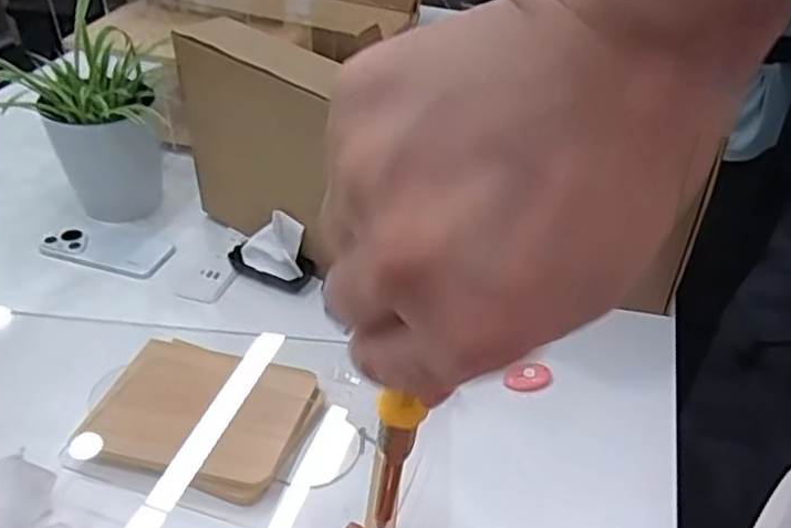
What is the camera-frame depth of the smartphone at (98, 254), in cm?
88.9
